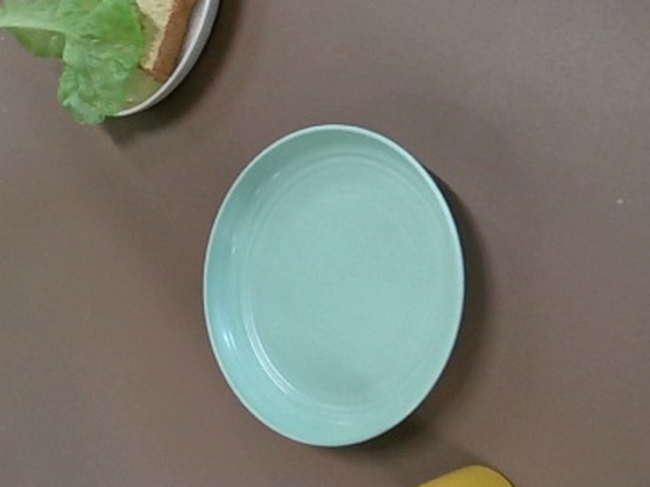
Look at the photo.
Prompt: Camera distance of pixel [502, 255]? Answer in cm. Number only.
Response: 39.2

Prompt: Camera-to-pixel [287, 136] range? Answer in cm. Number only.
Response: 45.4

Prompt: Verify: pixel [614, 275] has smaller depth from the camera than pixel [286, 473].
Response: yes

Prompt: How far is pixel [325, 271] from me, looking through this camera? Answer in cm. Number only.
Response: 45.4

